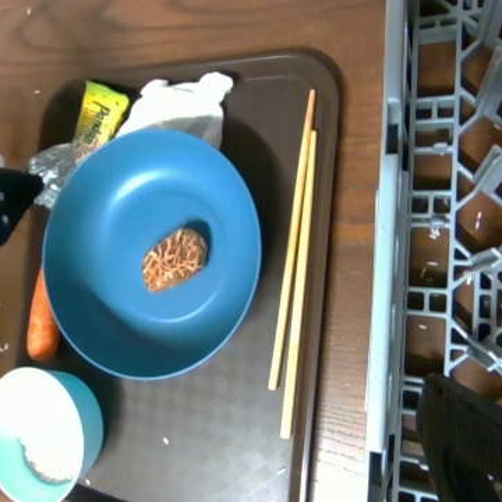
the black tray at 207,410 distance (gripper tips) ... 30.0cm
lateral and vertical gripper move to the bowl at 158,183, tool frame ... left: 3.6cm and down: 4.6cm
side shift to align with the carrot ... left: 14.8cm
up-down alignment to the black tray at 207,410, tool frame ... down: 20.9cm
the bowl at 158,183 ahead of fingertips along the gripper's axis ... 32.6cm
